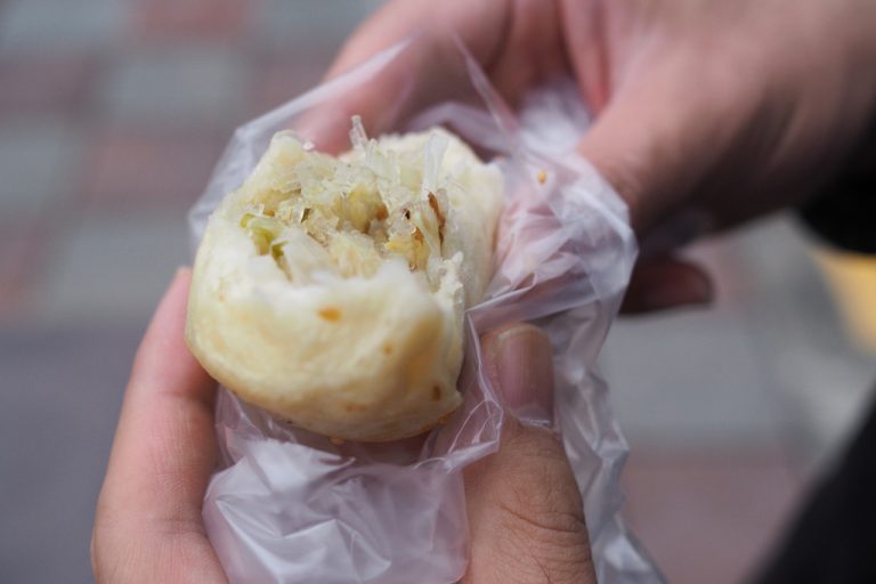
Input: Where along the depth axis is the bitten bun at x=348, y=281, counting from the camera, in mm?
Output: Approximately 249 millimetres.
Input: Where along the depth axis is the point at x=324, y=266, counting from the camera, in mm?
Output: Approximately 254 millimetres.
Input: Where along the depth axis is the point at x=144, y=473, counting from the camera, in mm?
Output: Approximately 280 millimetres.
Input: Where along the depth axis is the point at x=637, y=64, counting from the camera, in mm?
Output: Approximately 355 millimetres.
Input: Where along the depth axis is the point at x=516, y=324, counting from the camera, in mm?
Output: Approximately 287 millimetres.
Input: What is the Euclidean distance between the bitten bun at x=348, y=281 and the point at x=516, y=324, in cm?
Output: 5.0 centimetres or so.
